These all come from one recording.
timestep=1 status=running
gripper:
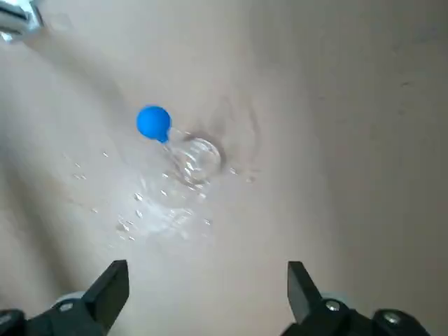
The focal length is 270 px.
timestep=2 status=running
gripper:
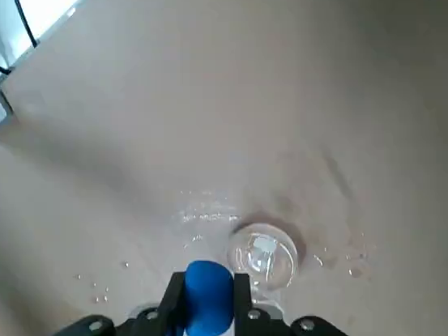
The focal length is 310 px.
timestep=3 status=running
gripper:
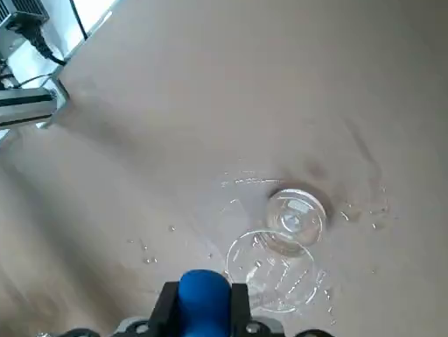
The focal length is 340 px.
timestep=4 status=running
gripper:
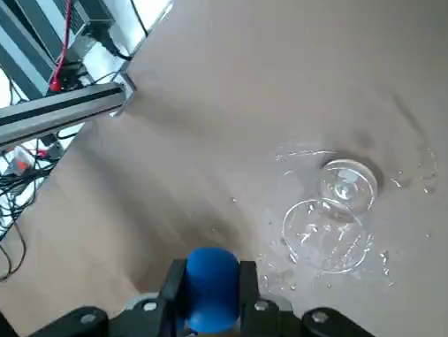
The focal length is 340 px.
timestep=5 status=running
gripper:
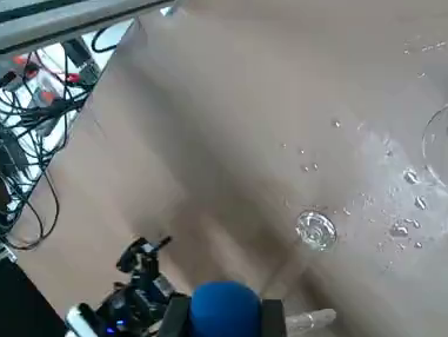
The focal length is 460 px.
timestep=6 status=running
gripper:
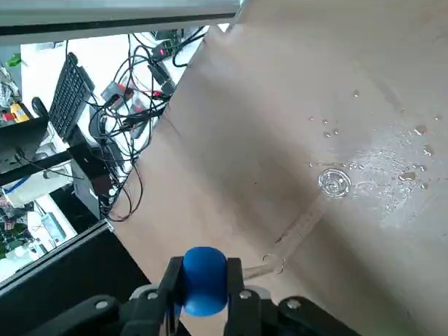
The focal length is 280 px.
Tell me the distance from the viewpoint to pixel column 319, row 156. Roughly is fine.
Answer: roughly 21 in
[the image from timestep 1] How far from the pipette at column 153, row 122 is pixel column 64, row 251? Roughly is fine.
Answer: roughly 19 in
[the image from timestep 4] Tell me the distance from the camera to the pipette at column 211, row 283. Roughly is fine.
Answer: roughly 5 in
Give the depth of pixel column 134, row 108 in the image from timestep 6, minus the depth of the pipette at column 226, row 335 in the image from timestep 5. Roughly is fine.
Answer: 27 in
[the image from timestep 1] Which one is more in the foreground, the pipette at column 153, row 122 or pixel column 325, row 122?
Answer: the pipette at column 153, row 122
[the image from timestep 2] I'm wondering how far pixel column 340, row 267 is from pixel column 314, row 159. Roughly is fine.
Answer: roughly 5 in
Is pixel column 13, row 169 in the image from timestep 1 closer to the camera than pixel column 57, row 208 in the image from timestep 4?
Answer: yep
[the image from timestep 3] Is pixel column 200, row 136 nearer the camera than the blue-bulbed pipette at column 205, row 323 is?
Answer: nope
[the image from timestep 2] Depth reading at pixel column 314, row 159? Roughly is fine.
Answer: roughly 12 in
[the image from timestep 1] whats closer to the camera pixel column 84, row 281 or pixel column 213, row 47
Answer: pixel column 213, row 47
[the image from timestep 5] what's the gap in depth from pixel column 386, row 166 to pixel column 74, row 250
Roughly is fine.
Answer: roughly 25 in
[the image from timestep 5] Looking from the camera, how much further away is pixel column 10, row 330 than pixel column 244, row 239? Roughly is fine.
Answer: roughly 25 in
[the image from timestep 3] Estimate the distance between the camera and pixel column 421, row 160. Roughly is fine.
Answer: roughly 14 in
